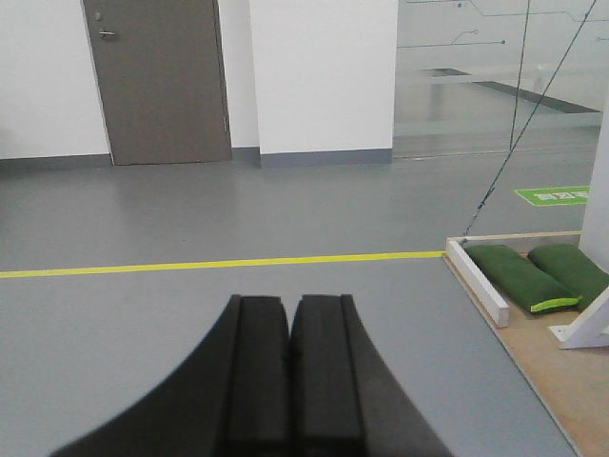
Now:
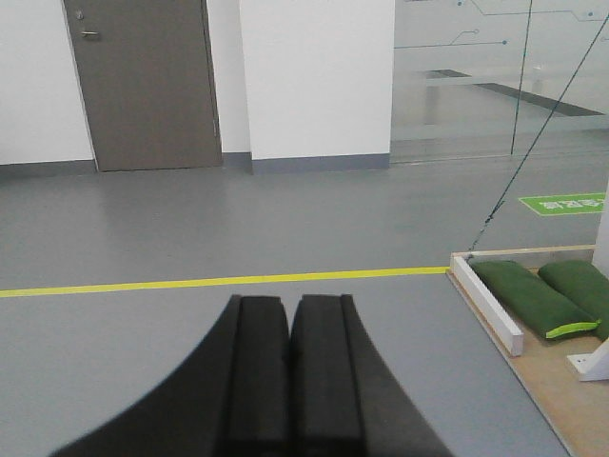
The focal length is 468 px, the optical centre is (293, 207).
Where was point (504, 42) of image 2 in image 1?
[503, 42]
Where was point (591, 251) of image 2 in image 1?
[578, 236]
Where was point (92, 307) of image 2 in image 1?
[114, 285]
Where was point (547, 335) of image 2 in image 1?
[532, 309]
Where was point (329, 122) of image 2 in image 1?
[334, 118]
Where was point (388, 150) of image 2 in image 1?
[391, 146]
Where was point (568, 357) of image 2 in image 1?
[550, 328]
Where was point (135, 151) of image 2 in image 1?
[149, 146]
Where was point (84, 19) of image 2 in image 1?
[102, 20]
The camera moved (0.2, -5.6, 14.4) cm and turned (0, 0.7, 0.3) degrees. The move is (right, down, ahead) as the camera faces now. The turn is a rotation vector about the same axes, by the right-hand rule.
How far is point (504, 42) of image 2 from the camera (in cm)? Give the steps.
In image 1: (503, 42)
Lens distortion: small
Without the rotation = (503, 42) rotated by (0, -0.7, -0.3) degrees = (495, 42)
Shift in x = 495 - 504 = -9 px, too small to triangulate
Depth by eye ≈ 310.5 cm
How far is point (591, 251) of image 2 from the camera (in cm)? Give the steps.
In image 1: (578, 236)
Lens distortion: small
Without the rotation = (578, 236) rotated by (0, -0.7, -0.3) degrees = (570, 234)
Shift in x = 570 - 591 = -21 px
Pixels from centre = 570 - 293 = 277 px
Depth = (focal length × move right - pixels from centre × move ahead) / shift = (468 × 0.2 - 277 × 14.4) / (-21) = (93.6 - 3988.8) / (-21) = -3895.2 / (-21) = 185.5 cm
